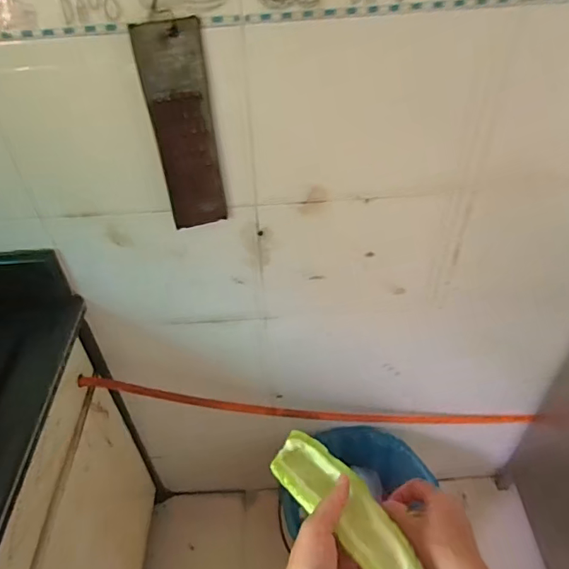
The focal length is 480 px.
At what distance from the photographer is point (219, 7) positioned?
0.559 metres

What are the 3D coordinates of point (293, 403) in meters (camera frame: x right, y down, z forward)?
(0.019, 0.273, 1.092)

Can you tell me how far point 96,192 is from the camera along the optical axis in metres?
0.747

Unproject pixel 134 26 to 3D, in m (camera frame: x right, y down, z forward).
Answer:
(-0.174, -0.296, 0.548)

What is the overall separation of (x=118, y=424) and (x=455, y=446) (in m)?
0.949

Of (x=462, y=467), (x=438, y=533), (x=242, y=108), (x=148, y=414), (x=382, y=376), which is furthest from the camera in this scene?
(x=462, y=467)

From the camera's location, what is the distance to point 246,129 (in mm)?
667

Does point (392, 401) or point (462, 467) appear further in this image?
point (462, 467)

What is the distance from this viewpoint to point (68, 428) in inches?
31.15

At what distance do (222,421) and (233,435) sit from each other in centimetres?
5.6

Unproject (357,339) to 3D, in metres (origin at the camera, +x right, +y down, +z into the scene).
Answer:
(0.157, 0.120, 1.038)

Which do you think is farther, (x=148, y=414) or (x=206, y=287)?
(x=148, y=414)

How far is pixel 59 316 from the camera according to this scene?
0.762 meters

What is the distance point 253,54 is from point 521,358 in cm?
93.0

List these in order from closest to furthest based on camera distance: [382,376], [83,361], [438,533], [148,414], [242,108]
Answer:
[438,533] < [242,108] < [83,361] < [382,376] < [148,414]

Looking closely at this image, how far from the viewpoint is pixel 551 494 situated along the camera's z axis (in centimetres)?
107.4

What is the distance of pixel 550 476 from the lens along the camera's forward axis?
1.066 m

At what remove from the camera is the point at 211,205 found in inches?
28.54

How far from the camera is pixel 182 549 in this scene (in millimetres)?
1278

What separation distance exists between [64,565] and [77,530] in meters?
0.061

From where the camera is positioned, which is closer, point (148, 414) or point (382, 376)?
point (382, 376)

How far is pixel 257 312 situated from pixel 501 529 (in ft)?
3.202

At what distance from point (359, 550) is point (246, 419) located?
1058 millimetres
